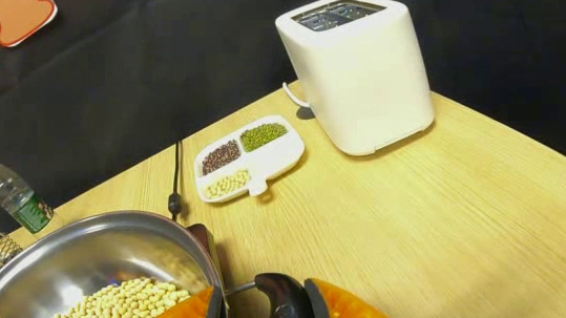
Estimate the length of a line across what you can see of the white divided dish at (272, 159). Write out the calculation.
Real size ≈ 15.4 cm
Edges: (197, 187), (299, 136)
Size in the image = √((299 - 197)² + (187 - 136)²) = 114 px
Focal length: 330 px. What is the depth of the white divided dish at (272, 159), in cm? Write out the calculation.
Depth = focal length · real size / size in the image = 330 · 15.4 / 114 = 44.6 cm
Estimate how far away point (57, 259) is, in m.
0.244
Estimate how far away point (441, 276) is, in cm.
19.5
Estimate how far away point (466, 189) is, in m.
0.247
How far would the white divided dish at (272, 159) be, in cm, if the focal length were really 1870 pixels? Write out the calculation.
Depth = focal length · real size / size in the image = 1870 · 15.4 / 114 = 252.6 cm
